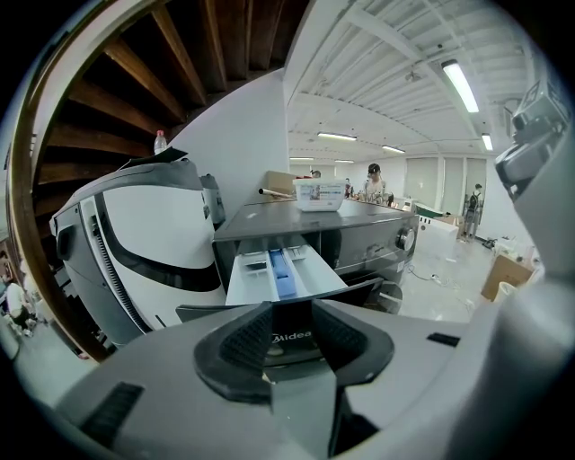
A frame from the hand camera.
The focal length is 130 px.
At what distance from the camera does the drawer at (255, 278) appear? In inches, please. 7.5
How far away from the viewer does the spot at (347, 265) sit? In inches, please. 11.1
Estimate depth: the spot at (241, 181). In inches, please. 57.6
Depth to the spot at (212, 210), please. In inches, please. 40.3
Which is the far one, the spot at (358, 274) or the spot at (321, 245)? spot at (358, 274)
